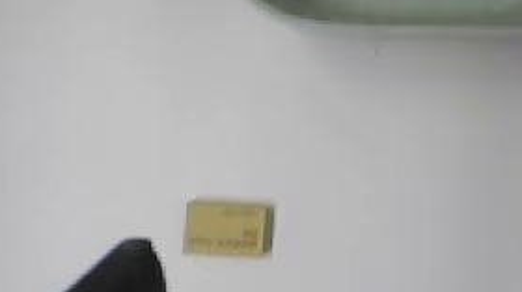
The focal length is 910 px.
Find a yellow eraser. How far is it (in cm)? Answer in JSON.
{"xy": [222, 227], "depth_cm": 36.7}
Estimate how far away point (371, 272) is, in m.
0.380
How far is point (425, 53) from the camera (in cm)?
38.2
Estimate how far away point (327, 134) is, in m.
0.380
